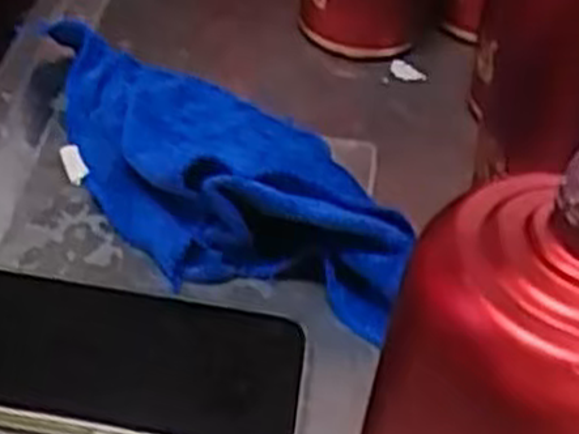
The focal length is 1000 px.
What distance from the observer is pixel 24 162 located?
490 millimetres

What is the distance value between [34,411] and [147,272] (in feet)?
0.324

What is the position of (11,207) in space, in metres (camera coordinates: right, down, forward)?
(-0.134, -0.005, 0.472)

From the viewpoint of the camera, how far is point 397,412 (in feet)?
0.937

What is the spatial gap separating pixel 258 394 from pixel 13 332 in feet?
0.336

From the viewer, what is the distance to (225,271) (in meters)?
0.452

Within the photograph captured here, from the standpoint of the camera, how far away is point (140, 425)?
14.71 inches

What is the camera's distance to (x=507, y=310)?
23.4 centimetres

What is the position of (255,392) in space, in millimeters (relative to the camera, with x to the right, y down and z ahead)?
(-14, 69, 396)

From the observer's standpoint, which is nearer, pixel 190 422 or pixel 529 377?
pixel 529 377

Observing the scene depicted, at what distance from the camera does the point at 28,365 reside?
0.389 m

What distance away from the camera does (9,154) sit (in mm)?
492

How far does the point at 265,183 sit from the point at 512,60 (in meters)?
0.154

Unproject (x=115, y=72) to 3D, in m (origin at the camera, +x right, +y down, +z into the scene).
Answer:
(-0.092, -0.076, 0.521)

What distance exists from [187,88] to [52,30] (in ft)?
0.306

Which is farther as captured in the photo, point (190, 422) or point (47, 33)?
point (47, 33)

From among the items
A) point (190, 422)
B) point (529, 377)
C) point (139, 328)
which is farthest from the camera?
point (139, 328)

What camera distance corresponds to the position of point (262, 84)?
2.103 feet

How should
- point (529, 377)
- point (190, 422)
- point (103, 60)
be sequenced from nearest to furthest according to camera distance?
1. point (529, 377)
2. point (190, 422)
3. point (103, 60)

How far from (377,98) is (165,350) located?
249 millimetres

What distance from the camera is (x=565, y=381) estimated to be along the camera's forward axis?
0.229 meters

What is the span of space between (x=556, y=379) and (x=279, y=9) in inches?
17.03

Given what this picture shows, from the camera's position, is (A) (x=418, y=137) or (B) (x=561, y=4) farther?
(A) (x=418, y=137)
